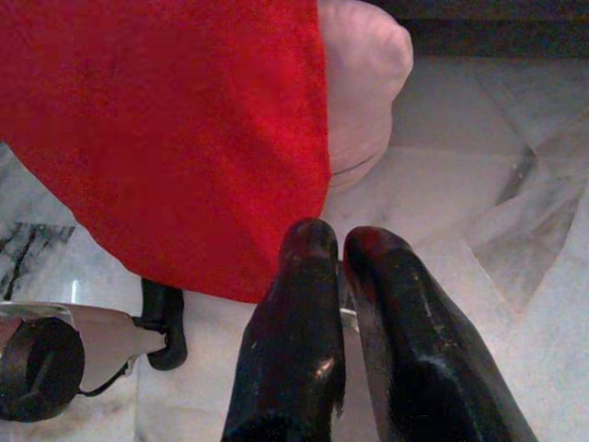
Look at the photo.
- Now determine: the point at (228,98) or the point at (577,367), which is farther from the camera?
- The more distant is the point at (577,367).
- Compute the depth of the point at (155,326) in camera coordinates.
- Close to 22.1 inches.
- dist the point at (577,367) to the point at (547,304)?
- 3.9 inches
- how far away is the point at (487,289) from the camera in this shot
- I'd estimate 23.0 inches.
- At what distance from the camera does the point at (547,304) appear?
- Maybe 22.5 inches.
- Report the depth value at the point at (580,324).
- The point at (580,324) sits about 22.1 inches away.
